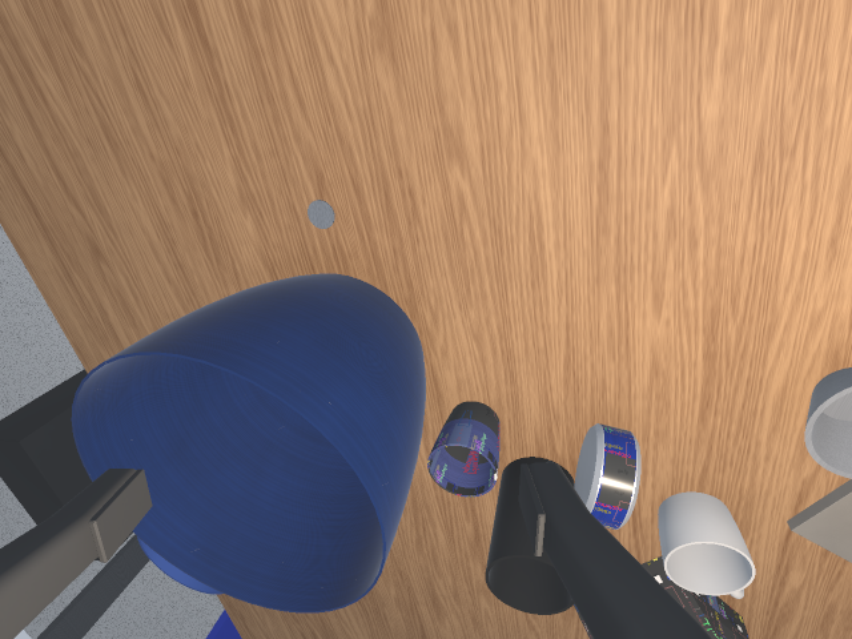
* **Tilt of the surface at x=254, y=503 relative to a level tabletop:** 85 degrees
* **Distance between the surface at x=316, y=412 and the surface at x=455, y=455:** 24.2 cm
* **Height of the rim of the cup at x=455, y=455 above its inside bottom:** 6.7 cm
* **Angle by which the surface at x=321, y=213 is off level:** 0 degrees
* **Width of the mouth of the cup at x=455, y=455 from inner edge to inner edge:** 6.0 cm
